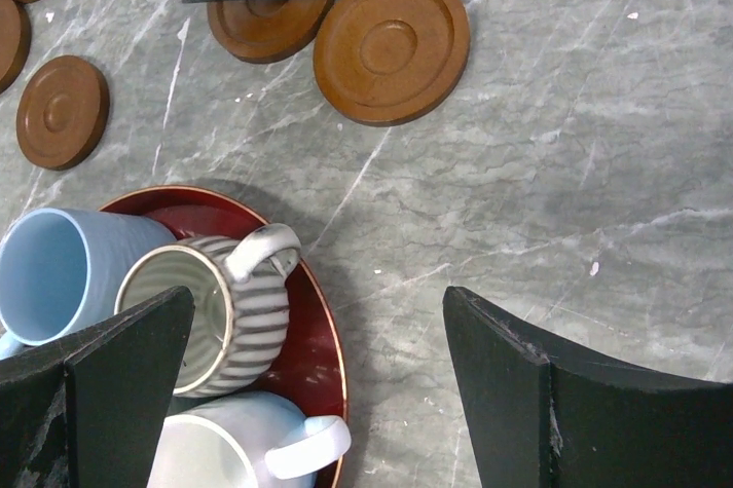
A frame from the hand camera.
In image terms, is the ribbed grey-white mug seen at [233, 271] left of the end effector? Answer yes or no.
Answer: Yes.
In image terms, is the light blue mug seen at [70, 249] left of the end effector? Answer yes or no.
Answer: Yes.
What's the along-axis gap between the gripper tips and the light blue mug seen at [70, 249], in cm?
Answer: The light blue mug seen at [70, 249]: 12.0 cm.
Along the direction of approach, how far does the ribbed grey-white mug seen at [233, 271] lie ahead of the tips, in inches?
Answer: I'd say 2.6 in.
